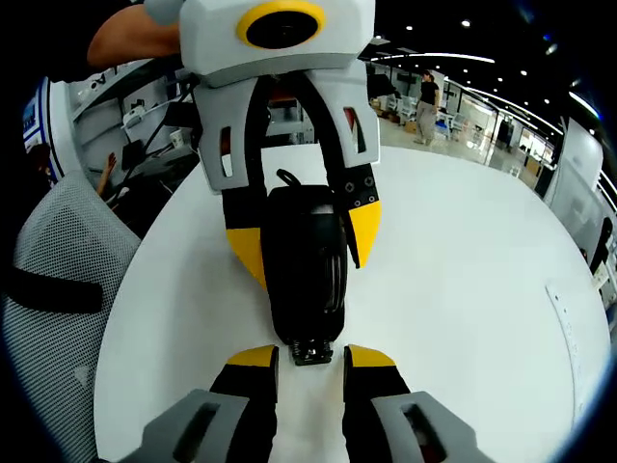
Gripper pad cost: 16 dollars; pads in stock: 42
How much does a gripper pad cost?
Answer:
A gripper pad costs 16 dollars.
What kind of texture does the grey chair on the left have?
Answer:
A fine mesh texture
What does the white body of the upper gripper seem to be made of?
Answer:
Hard plastic, it seems
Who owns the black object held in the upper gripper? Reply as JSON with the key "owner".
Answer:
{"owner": "can't tell from the photo"}
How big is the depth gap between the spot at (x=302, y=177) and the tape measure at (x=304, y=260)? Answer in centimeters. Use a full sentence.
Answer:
Compared with the tape measure at (x=304, y=260), the spot at (x=302, y=177) is farther from the lens by 23.4 cm.
